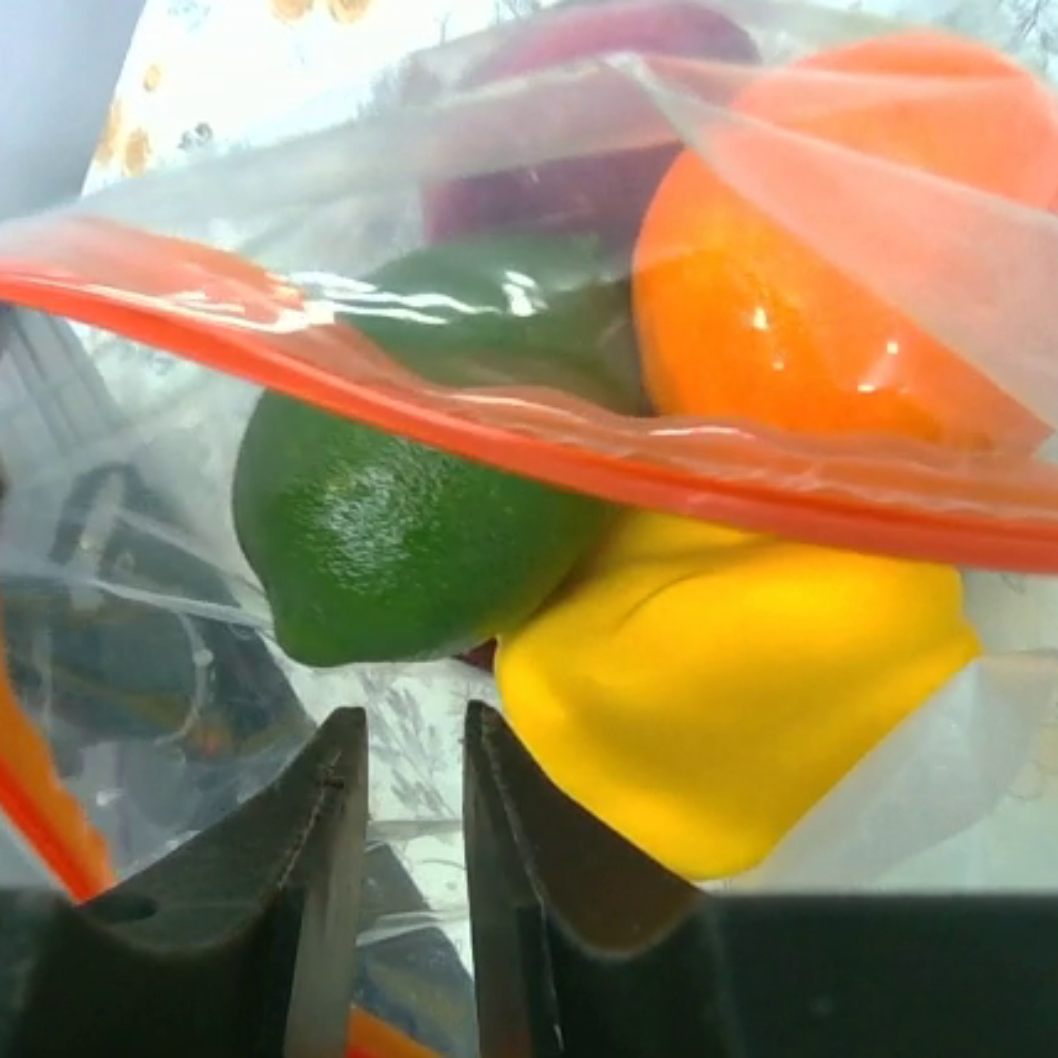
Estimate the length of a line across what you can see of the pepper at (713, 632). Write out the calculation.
Real span ≈ 6.1 cm
Endpoints: (615, 529), (847, 773)
Apparent span = sqrt((847 - 615)^2 + (773 - 529)^2) = 337 px
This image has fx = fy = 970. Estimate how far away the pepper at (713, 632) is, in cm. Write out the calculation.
Distance from the camera = focal length * real span / apparent span = 970 * 6.1 / 337 = 17.6 cm
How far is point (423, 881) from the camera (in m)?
0.36
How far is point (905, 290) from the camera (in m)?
0.15
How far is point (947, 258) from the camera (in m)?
0.15
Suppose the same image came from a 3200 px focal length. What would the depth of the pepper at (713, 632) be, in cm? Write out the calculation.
Distance from the camera = focal length * real span / apparent span = 3200 * 6.1 / 337 = 57.9 cm
